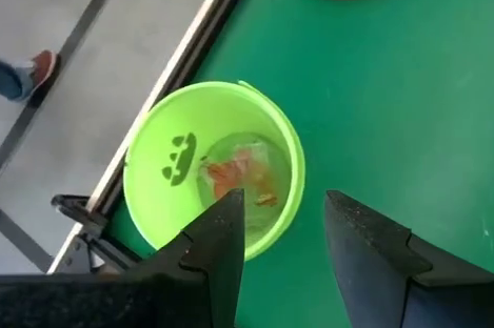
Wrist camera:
**Question:** How far is the lime-green cup from where the fingertips are?
**Answer:** 23.0 centimeters.

